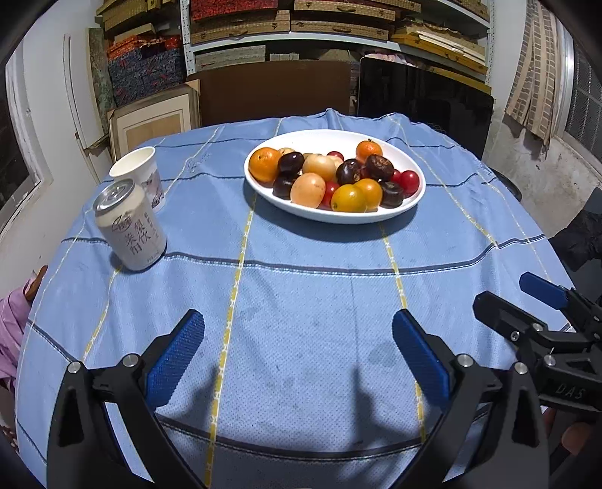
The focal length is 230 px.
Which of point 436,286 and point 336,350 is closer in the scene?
point 336,350

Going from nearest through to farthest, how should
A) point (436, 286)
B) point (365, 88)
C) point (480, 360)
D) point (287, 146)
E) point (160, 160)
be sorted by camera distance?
point (480, 360) → point (436, 286) → point (287, 146) → point (160, 160) → point (365, 88)

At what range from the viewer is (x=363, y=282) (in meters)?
0.211

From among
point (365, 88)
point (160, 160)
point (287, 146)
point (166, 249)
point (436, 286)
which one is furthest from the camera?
point (365, 88)

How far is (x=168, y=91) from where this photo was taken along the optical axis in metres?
0.911

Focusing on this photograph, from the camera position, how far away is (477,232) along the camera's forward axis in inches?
9.74

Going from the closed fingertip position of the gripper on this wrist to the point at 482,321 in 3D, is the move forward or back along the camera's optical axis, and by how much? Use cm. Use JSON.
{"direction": "back", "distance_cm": 3.2}

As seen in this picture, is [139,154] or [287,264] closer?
[287,264]

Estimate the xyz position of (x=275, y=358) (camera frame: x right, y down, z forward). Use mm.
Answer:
(-17, 86, 165)

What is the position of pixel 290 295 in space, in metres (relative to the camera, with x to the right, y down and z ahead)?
(-0.006, 0.042, 0.203)

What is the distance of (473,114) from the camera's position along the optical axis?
962mm

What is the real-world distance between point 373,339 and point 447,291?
10.1 centimetres

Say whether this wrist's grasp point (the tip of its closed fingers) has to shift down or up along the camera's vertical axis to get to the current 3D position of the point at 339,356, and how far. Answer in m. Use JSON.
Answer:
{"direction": "down", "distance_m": 0.050}

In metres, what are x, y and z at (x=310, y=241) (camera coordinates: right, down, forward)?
(0.014, -0.007, 0.247)

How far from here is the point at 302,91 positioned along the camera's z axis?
3.400 feet

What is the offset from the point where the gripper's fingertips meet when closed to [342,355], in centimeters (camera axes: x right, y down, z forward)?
(3.6, 5.0, 3.5)

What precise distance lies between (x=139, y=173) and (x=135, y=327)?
0.186 metres

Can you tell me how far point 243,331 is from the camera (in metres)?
0.180

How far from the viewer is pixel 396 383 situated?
5.77 inches

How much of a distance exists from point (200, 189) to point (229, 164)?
3.29 inches

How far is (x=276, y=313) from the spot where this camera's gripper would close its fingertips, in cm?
6.7

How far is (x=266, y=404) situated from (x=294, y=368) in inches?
1.43

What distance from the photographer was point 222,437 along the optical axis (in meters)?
0.119

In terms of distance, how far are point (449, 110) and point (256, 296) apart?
1494mm

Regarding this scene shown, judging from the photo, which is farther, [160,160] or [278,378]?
[160,160]

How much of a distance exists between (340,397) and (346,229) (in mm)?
178

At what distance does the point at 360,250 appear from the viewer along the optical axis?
238 millimetres
